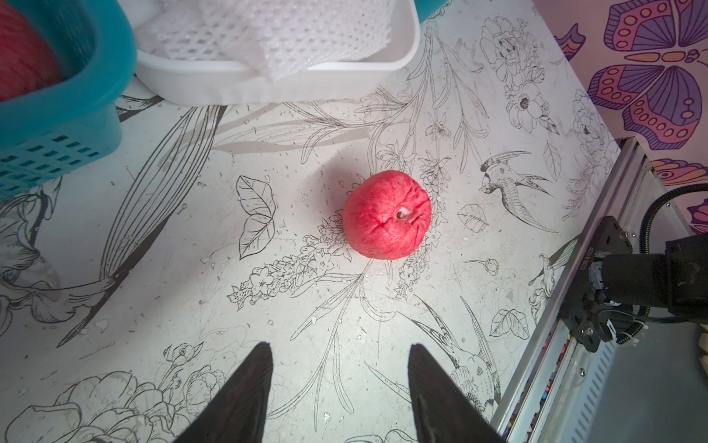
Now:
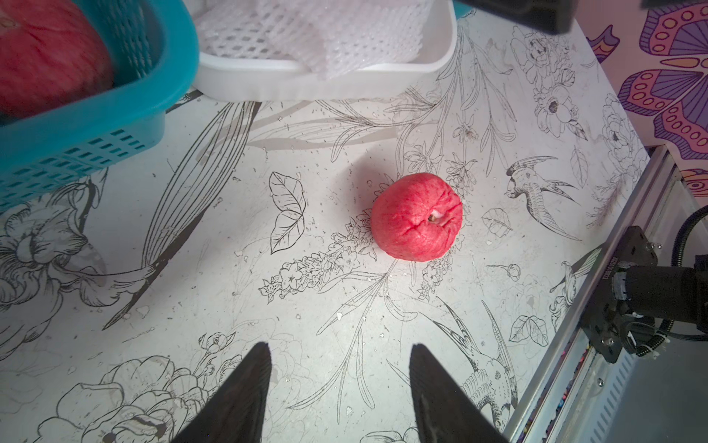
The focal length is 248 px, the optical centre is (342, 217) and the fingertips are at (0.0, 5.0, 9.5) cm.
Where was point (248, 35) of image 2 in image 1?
[203, 38]
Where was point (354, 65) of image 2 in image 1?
[302, 63]
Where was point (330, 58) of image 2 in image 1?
[269, 56]
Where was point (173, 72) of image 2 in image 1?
[106, 72]
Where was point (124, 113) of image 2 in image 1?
[56, 114]
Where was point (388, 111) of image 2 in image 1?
[359, 112]
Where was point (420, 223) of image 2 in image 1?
[387, 221]
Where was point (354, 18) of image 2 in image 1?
[295, 11]
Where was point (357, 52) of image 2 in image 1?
[302, 48]
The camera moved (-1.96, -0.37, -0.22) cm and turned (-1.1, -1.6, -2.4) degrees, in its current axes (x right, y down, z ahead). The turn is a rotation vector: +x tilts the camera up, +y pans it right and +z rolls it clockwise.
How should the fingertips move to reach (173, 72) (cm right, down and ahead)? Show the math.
Match in image 1: (106, 72)
Lens distortion: small
Without the rotation = (106, 72) rotated by (1.1, 1.6, 2.4) degrees = (122, 60)
Shift in x = 122 - 173 = -51 px
Pixels from centre = 122 - 342 = -220 px
Depth = (focal length · move right - pixels from centre · move ahead) / shift = (248 · (-1.96) - (-220) · (-0.22)) / (-51) = (-486.08 - 48.4) / (-51) = -534.48 / (-51) = 10.5 cm
Right of the camera ≈ -7.2 cm
Down from the camera ≈ -5.7 cm
From the fingertips = (right, down, depth) - fingertips = (-7.2, -5.7, 10.5) - (0.0, 5.0, 9.5) = (-7.2, -10.7, 1.0) cm
Between the fingers? no
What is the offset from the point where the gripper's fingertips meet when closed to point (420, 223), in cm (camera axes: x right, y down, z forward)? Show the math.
Match in image 1: (387, 221)
Lens distortion: small
Without the rotation = (387, 221) rotated by (1.1, 1.6, 2.4) degrees = (394, 218)
Shift in x = 394 - 420 = -26 px
Pixels from centre = 394 - 342 = 52 px
Depth = (focal length · move right - pixels from centre · move ahead) / shift = (248 · (-1.96) - 52 · (-0.22)) / (-26) = (-486.08 - (-11.44)) / (-26) = -474.64 / (-26) = 18.3 cm
Right of the camera = (x - centre x) · depth / focal length = (420 - 342) · 18.3 / 248 = 5.8 cm
Down from the camera = (y - centre y) · depth / focal length = (223 - 217) · 18.3 / 248 = 0.4 cm
From the fingertips = (right, down, depth) - fingertips = (5.8, 0.4, 18.3) - (0.0, 5.0, 9.5) = (5.8, -4.6, 8.8) cm
Between the fingers? no
